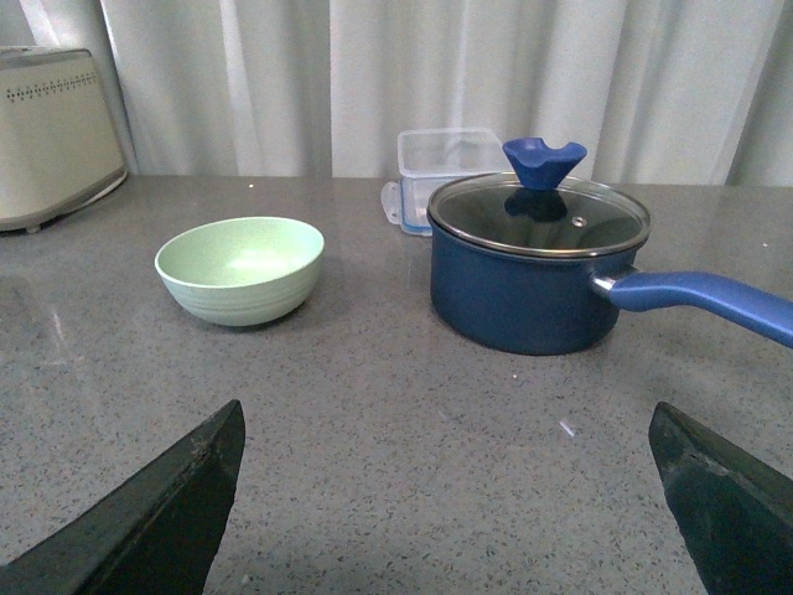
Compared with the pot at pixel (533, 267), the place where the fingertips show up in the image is lower.
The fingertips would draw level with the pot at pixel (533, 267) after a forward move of 22.1 cm.
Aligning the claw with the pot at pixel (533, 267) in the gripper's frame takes 8.2 cm right and 7.4 cm down.
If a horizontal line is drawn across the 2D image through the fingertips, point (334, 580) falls below it.
